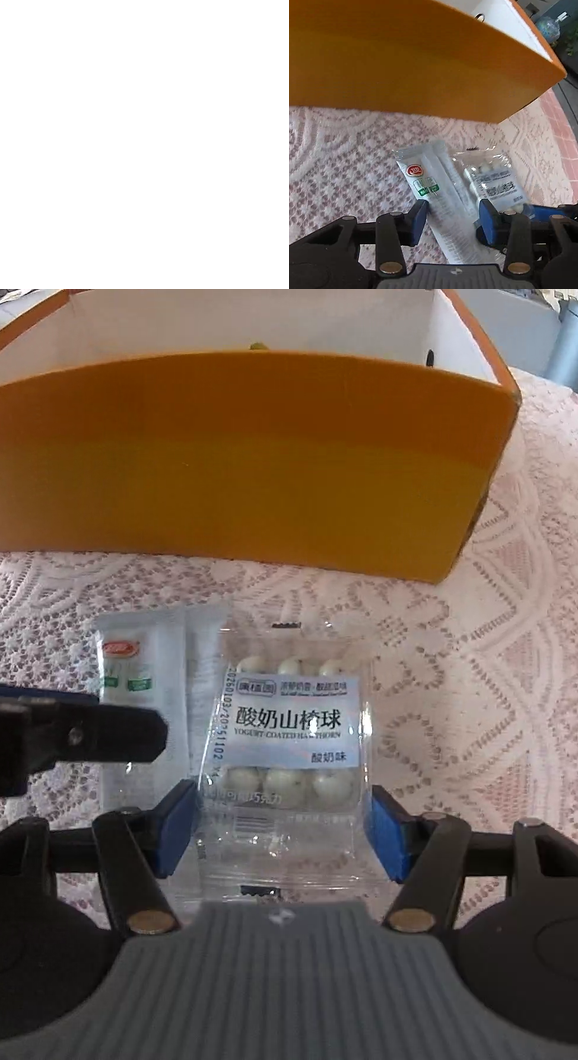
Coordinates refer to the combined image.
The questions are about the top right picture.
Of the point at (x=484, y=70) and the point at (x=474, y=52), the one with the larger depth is the point at (x=484, y=70).
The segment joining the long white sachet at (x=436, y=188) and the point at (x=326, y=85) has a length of 122 millimetres.
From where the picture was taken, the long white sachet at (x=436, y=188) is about 181 millimetres away.
